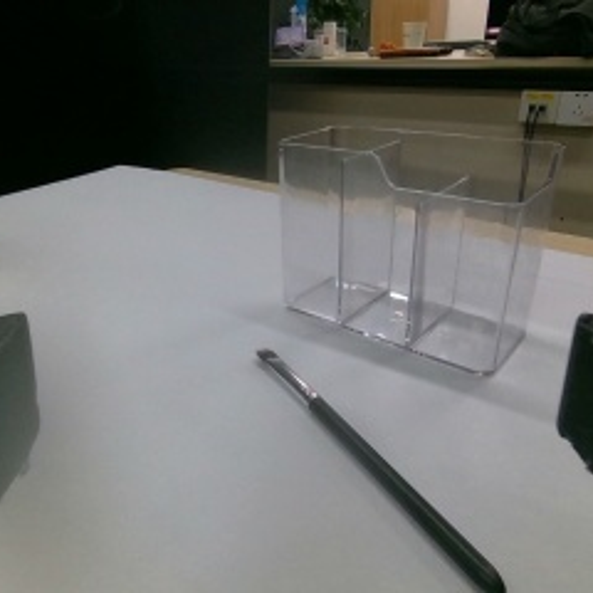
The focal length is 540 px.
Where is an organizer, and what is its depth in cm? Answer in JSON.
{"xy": [416, 206], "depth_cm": 24.5}
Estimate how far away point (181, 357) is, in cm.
28.9
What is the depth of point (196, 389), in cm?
26.3
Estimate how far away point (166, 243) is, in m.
0.45
